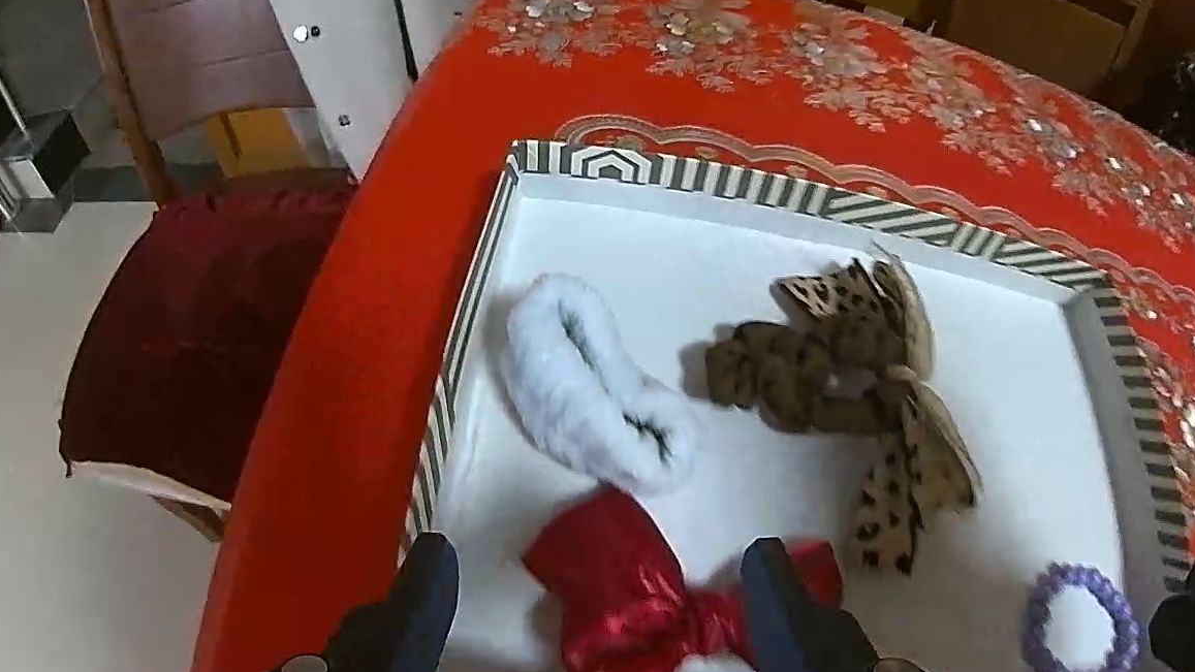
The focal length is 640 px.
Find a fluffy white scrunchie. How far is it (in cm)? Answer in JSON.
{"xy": [590, 408], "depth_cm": 19.7}
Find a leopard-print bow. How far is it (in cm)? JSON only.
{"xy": [865, 315], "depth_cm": 26.1}
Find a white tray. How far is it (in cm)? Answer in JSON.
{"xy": [1043, 380], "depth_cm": 27.1}
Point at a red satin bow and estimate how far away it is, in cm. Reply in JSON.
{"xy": [601, 556], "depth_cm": 20.0}
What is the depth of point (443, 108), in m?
0.335
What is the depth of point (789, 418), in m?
0.233
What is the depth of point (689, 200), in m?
0.286
